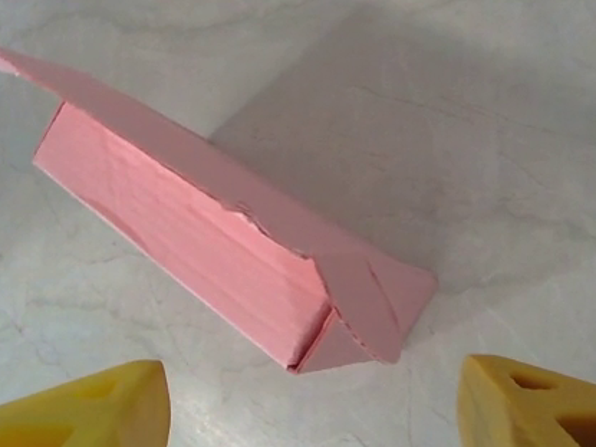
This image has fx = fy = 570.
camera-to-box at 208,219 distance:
19 cm
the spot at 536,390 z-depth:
8 cm
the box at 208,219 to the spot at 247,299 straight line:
3 cm
